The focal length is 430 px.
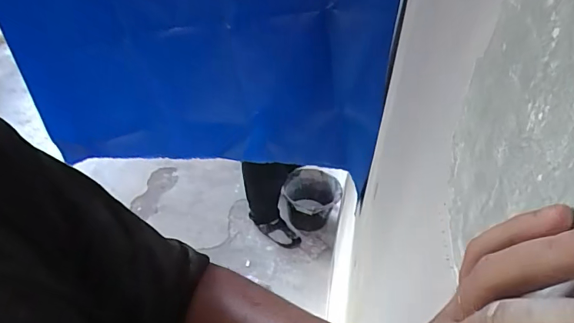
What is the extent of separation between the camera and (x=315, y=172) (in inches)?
77.03

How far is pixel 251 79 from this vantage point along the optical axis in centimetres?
102.9

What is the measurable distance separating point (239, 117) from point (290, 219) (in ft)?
2.981

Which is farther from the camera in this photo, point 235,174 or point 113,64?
point 235,174

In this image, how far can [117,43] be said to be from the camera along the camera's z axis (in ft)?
3.449

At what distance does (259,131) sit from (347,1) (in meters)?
0.369

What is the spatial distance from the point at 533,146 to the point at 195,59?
36.87 inches

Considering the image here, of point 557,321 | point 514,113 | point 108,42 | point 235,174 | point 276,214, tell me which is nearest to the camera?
point 557,321

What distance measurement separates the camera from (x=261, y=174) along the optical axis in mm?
1759

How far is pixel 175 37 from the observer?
1.029 m

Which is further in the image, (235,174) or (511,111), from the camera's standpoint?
(235,174)

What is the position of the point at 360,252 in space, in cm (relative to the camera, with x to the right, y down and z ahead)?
(17.1, 21.3, 100.6)

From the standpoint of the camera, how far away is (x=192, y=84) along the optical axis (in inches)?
42.41

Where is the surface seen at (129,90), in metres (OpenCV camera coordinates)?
(-0.405, -0.183, 1.109)

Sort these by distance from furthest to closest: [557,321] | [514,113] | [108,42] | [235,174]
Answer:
[235,174] → [108,42] → [514,113] → [557,321]

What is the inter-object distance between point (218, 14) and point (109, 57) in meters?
0.312

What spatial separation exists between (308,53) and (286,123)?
190 millimetres

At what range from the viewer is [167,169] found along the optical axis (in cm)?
207.5

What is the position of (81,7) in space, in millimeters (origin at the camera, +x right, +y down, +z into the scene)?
(-479, -359, 1004)

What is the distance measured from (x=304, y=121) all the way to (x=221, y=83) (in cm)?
22.4

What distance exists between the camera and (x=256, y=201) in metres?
1.860

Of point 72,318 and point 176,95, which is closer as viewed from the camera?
point 72,318

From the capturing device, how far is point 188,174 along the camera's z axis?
215.3 cm
